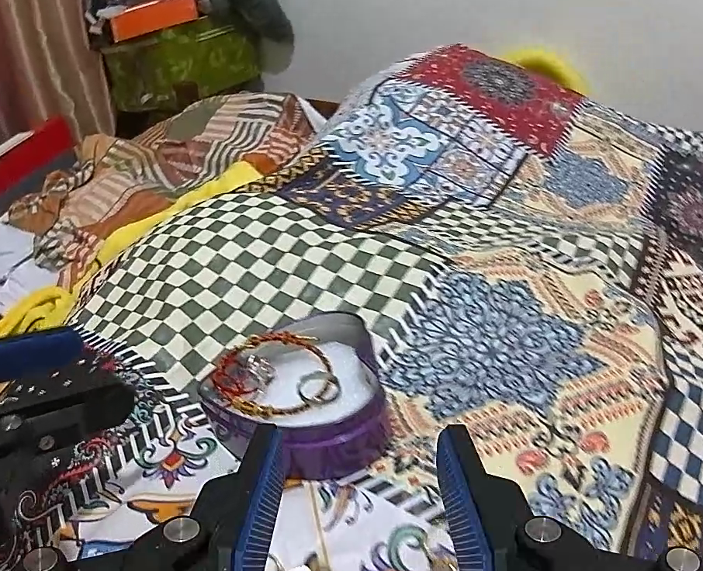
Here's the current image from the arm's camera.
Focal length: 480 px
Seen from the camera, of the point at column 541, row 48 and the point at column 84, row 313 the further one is the point at column 541, row 48.
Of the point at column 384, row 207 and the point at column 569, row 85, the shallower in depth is the point at column 384, row 207.
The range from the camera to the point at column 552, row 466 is 207 millimeters.
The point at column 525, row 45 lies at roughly 1221 millimeters from the camera.
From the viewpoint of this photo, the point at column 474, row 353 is 293 millimeters away.
